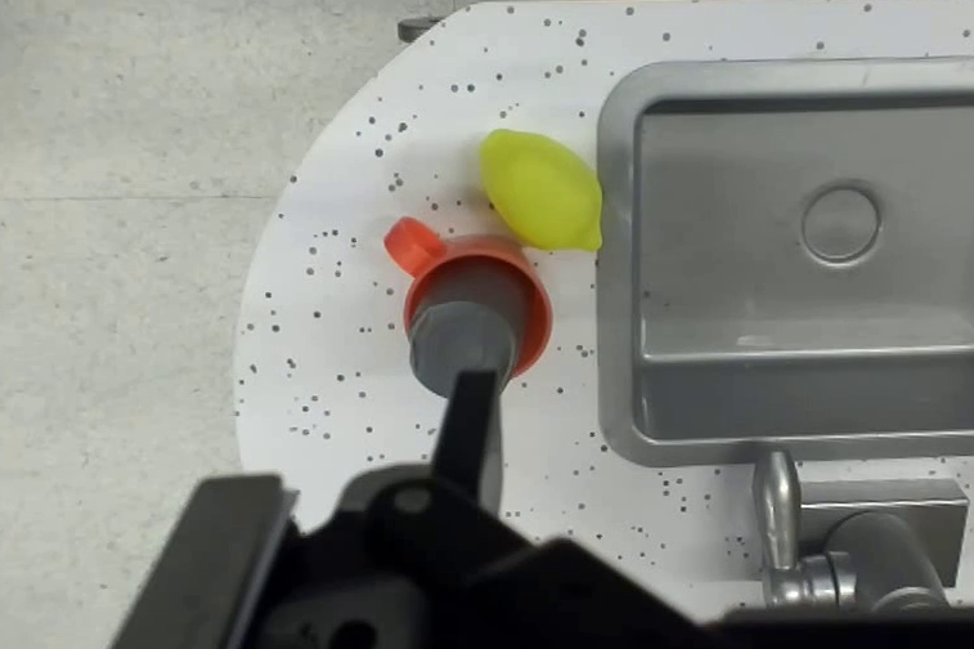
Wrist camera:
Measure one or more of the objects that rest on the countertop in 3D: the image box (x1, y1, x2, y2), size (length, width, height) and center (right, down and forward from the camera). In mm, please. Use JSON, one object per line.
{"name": "yellow lemon", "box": [480, 129, 602, 251], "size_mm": [45, 43, 31], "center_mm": [21, -55, 372]}

